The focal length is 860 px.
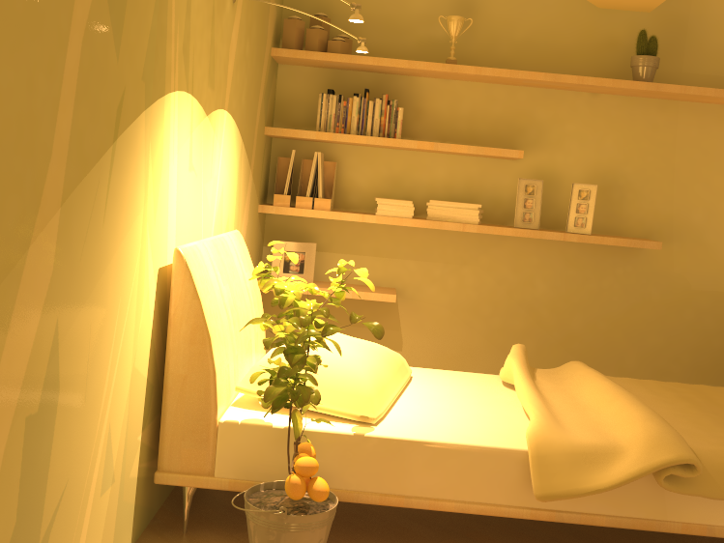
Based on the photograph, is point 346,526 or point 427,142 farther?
point 427,142

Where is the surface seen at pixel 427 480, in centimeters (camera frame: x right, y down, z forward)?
(20, 63, 260)

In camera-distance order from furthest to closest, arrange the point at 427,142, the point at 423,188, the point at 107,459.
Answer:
the point at 423,188 > the point at 427,142 > the point at 107,459

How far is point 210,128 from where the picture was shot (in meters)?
3.07

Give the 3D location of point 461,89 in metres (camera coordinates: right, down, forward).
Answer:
(0.54, -0.99, 4.62)

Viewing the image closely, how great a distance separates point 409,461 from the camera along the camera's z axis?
8.50 ft

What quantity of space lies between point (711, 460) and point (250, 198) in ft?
7.96

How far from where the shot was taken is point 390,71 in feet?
14.9

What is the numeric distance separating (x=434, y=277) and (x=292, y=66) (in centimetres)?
139

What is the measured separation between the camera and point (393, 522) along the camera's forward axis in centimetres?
293

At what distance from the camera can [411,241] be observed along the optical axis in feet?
15.5

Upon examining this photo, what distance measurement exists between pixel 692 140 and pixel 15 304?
13.0 feet

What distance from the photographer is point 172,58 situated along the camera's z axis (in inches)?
97.4

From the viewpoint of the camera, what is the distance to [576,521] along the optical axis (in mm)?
2587

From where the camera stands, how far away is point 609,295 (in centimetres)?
471

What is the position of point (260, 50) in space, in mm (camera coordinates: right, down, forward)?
(-475, -1036, 4005)

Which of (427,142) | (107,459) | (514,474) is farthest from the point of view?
(427,142)

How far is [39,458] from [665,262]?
3756mm

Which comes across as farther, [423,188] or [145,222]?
[423,188]

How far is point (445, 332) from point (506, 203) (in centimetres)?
79

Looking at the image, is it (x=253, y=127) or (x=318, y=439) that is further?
(x=253, y=127)

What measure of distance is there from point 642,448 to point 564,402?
0.56 meters

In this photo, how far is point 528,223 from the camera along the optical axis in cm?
451
